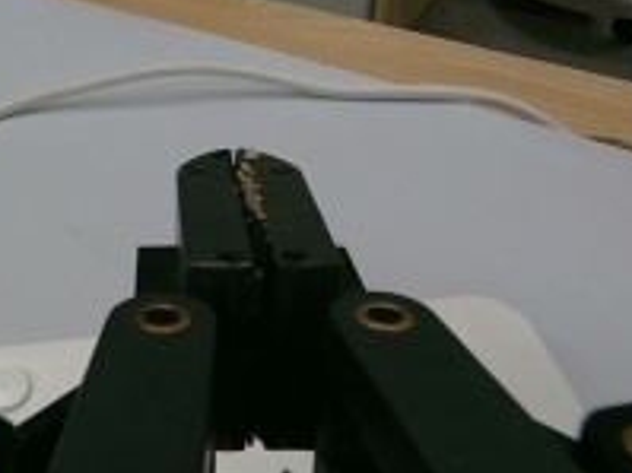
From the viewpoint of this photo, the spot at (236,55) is 40.1 cm away.
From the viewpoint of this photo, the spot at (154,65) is 36.1 cm away.
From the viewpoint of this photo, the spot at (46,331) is 24.2 cm away.
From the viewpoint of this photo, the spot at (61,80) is 37.5 cm away.
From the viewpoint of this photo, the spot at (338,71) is 38.4 cm away.
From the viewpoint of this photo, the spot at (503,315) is 22.1 cm away.
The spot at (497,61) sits 43.7 cm from the camera.
